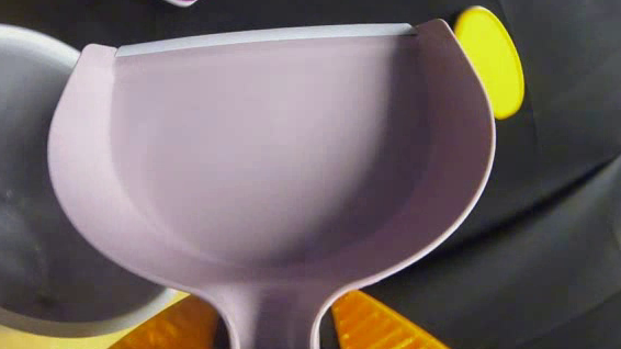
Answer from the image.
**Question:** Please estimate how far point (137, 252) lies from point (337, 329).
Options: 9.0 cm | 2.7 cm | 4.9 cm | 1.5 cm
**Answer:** 9.0 cm

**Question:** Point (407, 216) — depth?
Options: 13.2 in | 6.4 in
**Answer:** 6.4 in

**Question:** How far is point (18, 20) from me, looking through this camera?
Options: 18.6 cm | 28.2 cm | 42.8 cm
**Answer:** 28.2 cm

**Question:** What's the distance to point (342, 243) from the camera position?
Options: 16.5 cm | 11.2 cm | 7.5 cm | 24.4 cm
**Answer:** 16.5 cm

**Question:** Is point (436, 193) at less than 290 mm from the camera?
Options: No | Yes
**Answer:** Yes

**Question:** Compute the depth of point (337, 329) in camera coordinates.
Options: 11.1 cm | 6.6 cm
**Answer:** 11.1 cm

